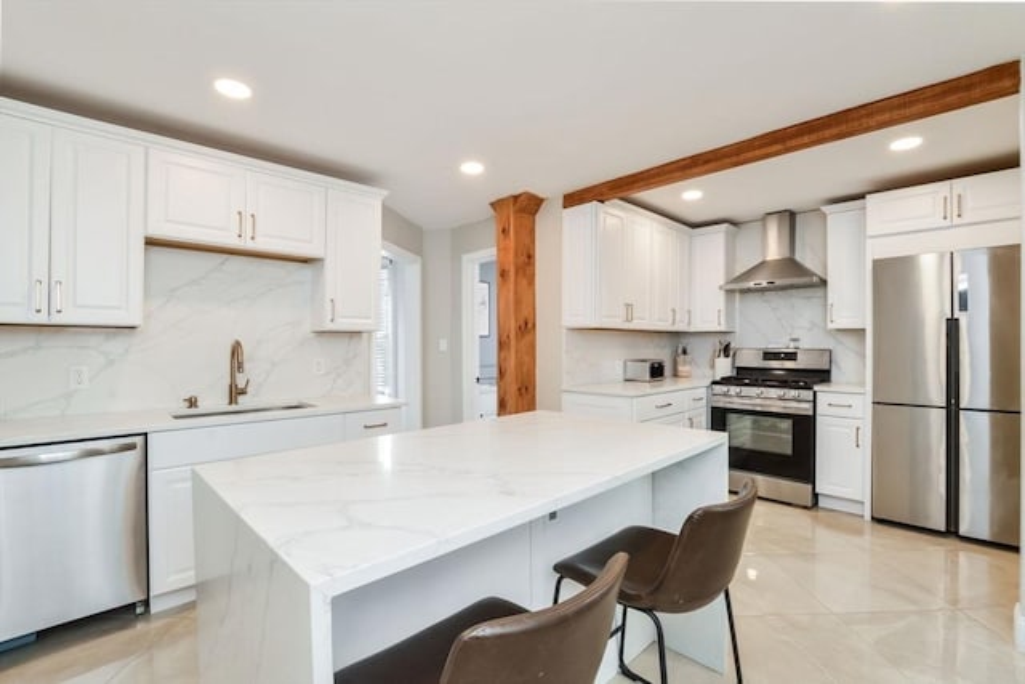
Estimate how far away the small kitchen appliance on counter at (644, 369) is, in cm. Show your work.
Opposite edges: (623, 370), (665, 370)
True size ≈ 37.2 cm
Size in pixels = 665 − 623 = 42 px
Focal length ≈ 490 px
Distance from the camera = focal length × true size / size in pixels = 490 × 37.2 / 42 = 434.0 cm
